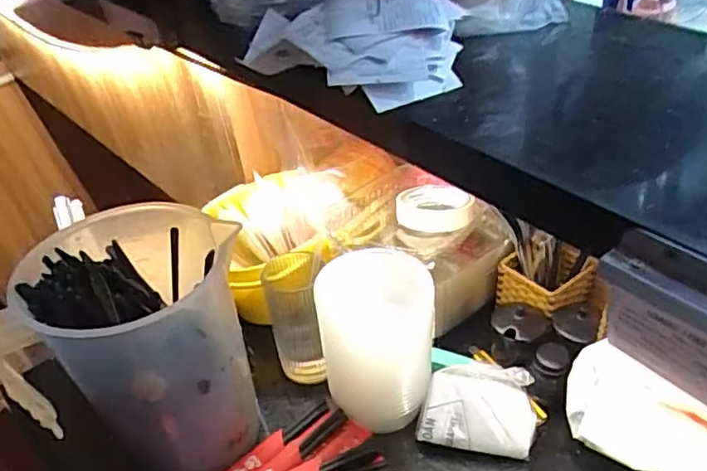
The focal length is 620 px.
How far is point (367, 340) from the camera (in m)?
0.567
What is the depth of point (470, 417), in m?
0.612
